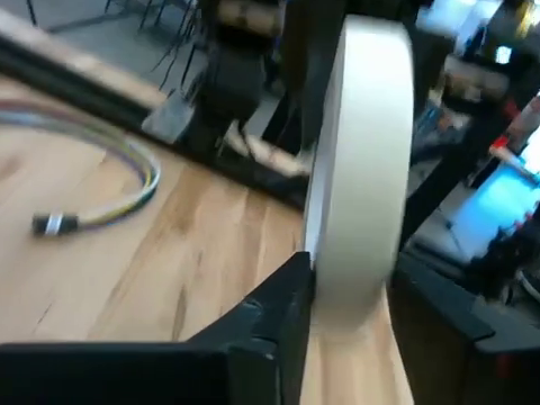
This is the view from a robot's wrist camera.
Is more or less of the white tape roll found on the photo's right half than on its left half?
[A] more
[B] less
A
Does hugging the left side of the frame give less or more clearance from the white tape roll than hugging the right side?
[A] more
[B] less
A
